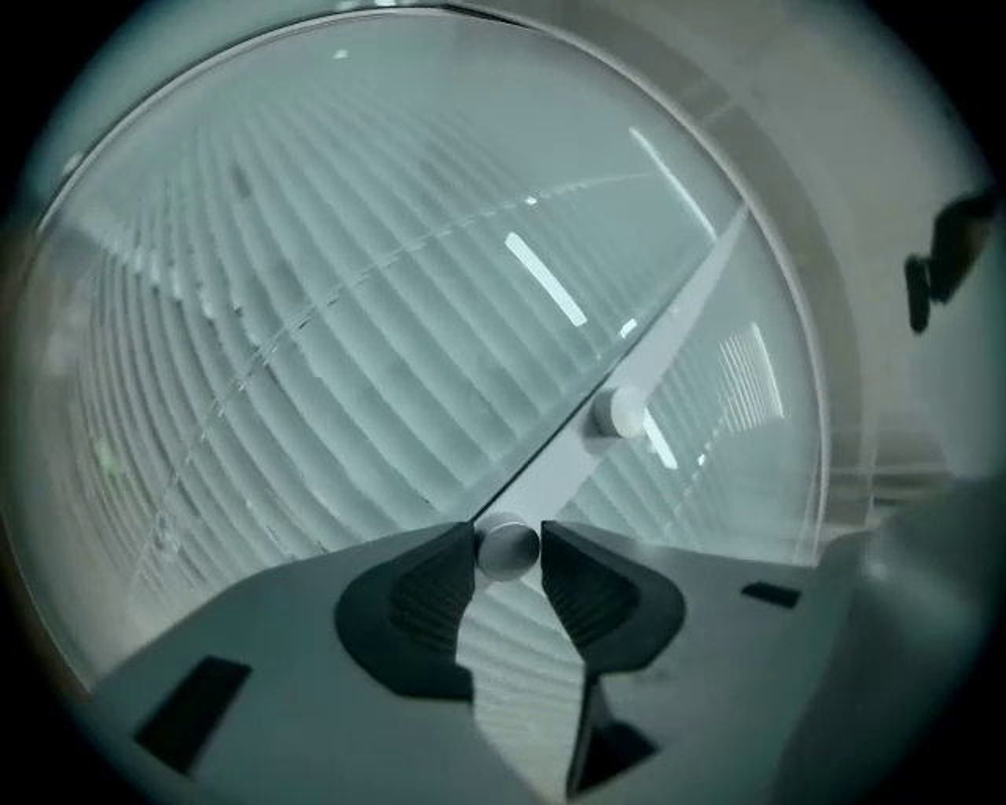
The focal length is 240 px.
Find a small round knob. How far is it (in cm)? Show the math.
Location: (620, 409)
Edges: (619, 387), (619, 436)
Apparent size = 436 - 387 = 49 px
True size ≈ 2.7 cm
Depth = focal length × true size / apparent size = 240 × 2.7 / 49 = 13.2 cm
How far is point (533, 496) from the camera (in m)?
0.123
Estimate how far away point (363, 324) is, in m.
0.123
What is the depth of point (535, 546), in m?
0.100
